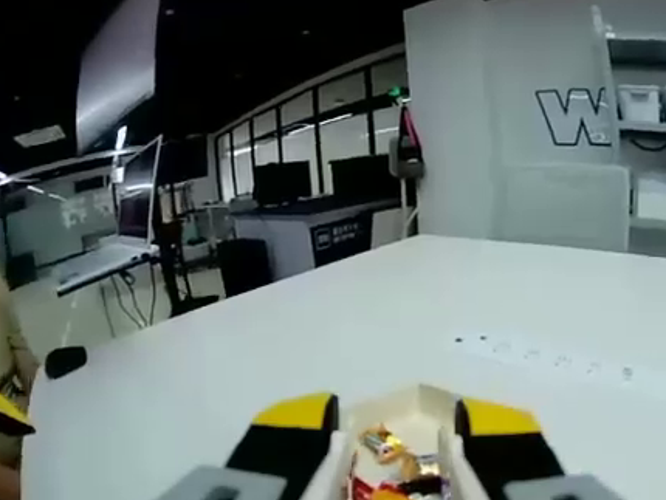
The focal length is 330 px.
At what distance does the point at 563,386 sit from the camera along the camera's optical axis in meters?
0.262

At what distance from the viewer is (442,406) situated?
262 millimetres

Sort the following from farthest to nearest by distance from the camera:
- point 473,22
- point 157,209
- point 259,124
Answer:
point 259,124 > point 473,22 > point 157,209

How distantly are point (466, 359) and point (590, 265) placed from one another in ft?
1.629

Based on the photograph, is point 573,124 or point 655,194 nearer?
point 655,194

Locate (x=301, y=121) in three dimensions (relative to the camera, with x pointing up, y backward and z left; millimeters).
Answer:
(1853, -4450, 512)

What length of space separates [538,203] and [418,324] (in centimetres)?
68.0

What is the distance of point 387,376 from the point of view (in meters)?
0.356

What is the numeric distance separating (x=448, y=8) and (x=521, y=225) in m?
2.222

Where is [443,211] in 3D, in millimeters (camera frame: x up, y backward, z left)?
(314, -2487, -886)

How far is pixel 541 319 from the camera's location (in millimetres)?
412

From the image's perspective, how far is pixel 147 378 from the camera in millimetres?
387

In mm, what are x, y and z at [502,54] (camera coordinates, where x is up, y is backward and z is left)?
(1556, -1943, -1255)

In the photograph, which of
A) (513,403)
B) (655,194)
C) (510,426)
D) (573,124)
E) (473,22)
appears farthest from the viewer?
(473,22)

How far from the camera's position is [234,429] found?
290 mm

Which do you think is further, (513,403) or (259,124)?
(259,124)

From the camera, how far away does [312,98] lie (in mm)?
4212

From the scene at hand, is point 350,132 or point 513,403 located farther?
point 350,132

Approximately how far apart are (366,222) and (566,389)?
7.377 ft

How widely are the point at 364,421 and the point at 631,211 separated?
1.990m

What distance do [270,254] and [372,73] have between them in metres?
2.454

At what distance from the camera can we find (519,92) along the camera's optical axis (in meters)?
1.956

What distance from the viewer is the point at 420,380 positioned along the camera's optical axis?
339 mm
